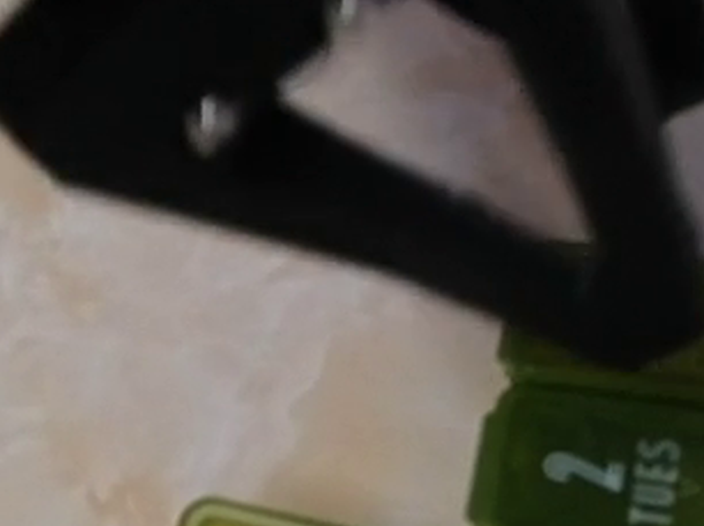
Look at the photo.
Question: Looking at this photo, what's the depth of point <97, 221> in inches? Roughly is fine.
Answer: 10

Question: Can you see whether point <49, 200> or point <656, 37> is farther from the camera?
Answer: point <49, 200>

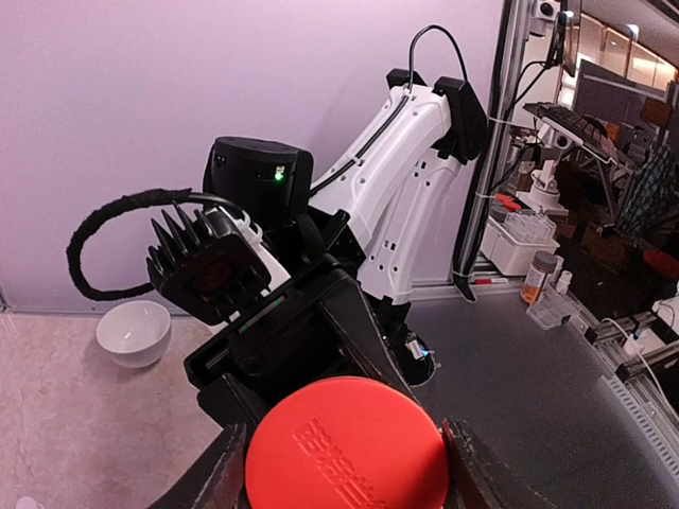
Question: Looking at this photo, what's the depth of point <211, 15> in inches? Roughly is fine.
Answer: 18

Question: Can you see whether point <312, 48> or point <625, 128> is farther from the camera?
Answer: point <625, 128>

